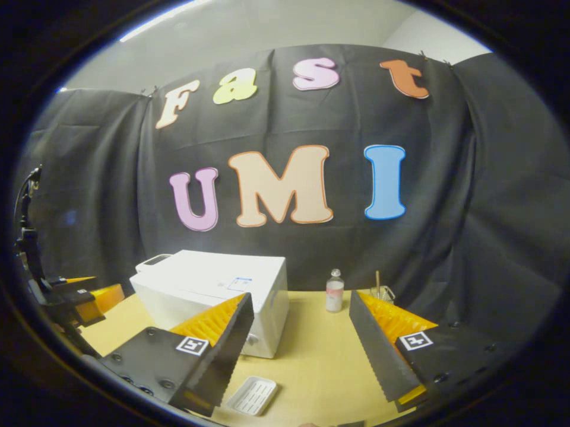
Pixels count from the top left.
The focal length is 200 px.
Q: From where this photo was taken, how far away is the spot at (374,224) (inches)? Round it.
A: 25 inches
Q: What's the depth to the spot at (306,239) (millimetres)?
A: 700 millimetres
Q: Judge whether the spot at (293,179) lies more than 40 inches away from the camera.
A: no
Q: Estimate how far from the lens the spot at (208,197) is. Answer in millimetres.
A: 737 millimetres
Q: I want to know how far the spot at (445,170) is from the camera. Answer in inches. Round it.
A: 21 inches
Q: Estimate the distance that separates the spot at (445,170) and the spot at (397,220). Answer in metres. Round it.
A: 0.31 metres
